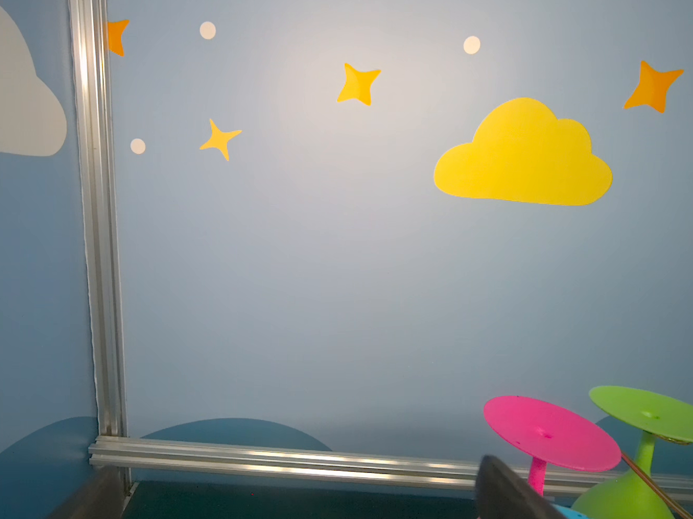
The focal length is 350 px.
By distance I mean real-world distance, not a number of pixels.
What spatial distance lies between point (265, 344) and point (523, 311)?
0.403 m

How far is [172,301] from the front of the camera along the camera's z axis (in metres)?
0.509

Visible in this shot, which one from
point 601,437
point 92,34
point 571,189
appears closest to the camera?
point 601,437

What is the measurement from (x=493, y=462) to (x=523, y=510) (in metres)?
0.016

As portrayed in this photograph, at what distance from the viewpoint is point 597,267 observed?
587 mm

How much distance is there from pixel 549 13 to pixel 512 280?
331 millimetres

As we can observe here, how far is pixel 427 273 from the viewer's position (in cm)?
55.4

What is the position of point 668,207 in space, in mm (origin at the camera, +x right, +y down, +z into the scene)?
(452, -68, 583)

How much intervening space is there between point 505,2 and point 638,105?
0.737ft

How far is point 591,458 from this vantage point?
23.1 centimetres

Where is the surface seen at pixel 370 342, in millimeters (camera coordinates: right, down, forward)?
(32, 126, 562)

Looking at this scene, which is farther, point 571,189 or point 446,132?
point 571,189

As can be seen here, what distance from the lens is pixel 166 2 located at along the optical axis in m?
0.443

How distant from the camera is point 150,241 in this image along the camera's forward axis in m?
0.490

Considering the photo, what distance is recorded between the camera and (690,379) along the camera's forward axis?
64.4 cm

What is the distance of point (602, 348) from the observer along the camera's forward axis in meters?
0.615

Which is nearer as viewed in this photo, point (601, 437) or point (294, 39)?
point (601, 437)

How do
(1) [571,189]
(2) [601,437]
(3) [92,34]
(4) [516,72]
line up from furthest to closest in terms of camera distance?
(1) [571,189] > (4) [516,72] > (3) [92,34] > (2) [601,437]

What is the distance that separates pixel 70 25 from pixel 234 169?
0.834 ft

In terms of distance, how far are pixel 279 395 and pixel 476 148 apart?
456 mm

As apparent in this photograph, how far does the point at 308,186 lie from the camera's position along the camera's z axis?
507 mm

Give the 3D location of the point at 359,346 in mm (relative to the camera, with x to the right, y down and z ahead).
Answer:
(15, 130, 561)

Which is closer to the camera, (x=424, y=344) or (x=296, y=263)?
(x=296, y=263)
